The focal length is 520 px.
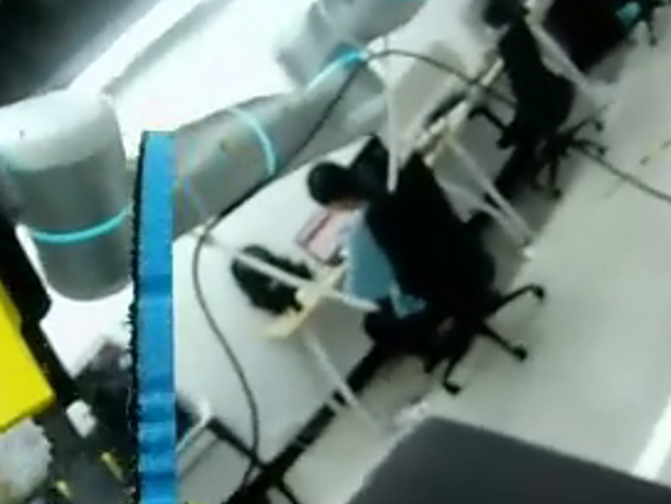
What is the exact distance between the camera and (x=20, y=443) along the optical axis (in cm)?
229.8

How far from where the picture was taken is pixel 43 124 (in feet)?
1.007

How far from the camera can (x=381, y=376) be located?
3184mm

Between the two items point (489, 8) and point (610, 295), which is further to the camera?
point (489, 8)

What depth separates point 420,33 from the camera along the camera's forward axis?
367.8 cm

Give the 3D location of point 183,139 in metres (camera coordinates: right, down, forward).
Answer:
(-0.123, -0.096, 0.417)

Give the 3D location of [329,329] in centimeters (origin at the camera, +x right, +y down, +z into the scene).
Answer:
(-3.2, 46.6, 314.7)

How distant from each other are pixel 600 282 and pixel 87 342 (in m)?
2.649

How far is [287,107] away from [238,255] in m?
2.522

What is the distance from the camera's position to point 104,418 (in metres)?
2.309

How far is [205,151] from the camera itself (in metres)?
0.422

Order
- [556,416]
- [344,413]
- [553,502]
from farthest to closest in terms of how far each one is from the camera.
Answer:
[344,413]
[556,416]
[553,502]

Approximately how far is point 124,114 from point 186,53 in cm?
59.8

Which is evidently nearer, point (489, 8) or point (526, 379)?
point (526, 379)

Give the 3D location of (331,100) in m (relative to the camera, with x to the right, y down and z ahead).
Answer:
(0.002, -0.141, 0.476)

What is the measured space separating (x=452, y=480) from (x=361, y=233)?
1.478 m

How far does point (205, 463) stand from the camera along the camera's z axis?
2874 millimetres

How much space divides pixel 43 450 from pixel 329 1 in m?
2.735

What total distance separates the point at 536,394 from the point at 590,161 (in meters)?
1.722

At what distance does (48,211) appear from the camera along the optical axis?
329 mm

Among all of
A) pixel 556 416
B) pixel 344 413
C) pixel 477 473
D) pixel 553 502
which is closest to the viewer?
pixel 553 502

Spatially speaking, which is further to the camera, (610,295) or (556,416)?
(610,295)

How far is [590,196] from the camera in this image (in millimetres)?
2662
